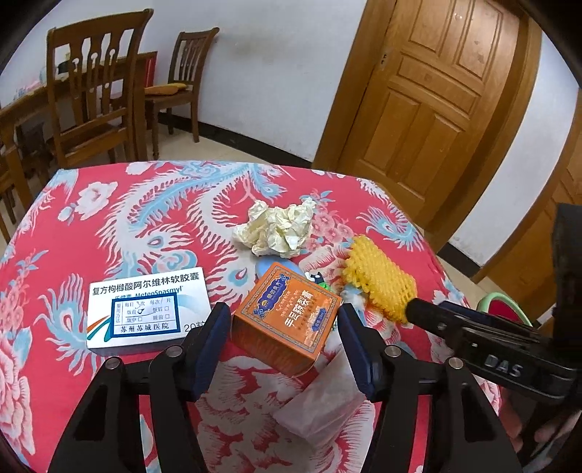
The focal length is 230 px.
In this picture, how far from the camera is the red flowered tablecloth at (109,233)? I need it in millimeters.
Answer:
Close to 165 millimeters.
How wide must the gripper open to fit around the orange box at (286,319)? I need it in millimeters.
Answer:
roughly 47 millimeters
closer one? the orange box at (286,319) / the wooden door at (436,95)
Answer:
The orange box is closer.
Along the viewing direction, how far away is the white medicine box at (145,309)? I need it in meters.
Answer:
Looks like 0.117 meters.
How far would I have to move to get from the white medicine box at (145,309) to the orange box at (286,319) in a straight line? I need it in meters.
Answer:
About 0.088 meters.
